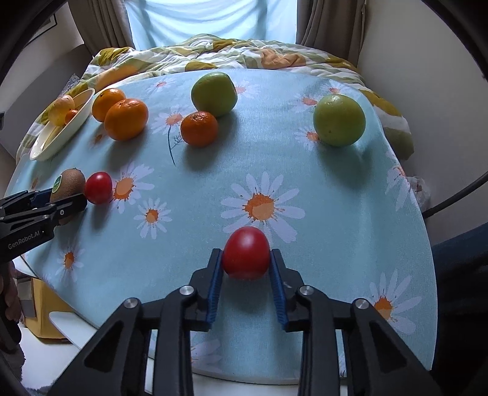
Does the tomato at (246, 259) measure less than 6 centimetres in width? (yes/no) Yes
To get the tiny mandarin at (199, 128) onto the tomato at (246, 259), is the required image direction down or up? Down
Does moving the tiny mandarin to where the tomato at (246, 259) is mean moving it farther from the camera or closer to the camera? Closer
